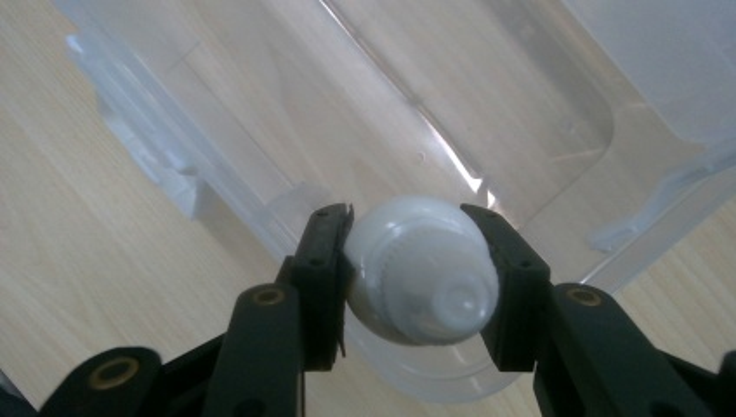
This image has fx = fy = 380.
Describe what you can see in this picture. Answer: Your black gripper is holding a rounded white object above a clear plastic container on a light wood-grain surface.
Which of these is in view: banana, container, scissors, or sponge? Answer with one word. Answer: Container
Which of the small white bottle @ 422,270 and pixel 257,47 is at the front, depth-wise? Answer: the small white bottle @ 422,270
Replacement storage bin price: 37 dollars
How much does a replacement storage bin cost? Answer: 37 dollars
Tell me how far it is between pixel 374,33 and the small white bottle @ 422,270. I need it in millimeters. Roughly is fine. Spell it out. Answer: one hundred ninety-five millimetres
what depth is pixel 592,138 at
I need it in millimeters. Roughly is fine. Spell it out. Answer: two hundred twenty-seven millimetres
